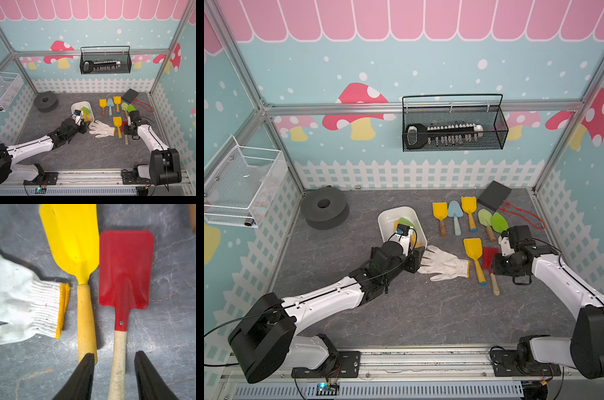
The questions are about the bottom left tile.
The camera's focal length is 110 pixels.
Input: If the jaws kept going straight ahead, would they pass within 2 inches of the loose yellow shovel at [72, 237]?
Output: No
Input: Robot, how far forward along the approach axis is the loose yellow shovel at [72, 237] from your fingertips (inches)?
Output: 4.2 inches
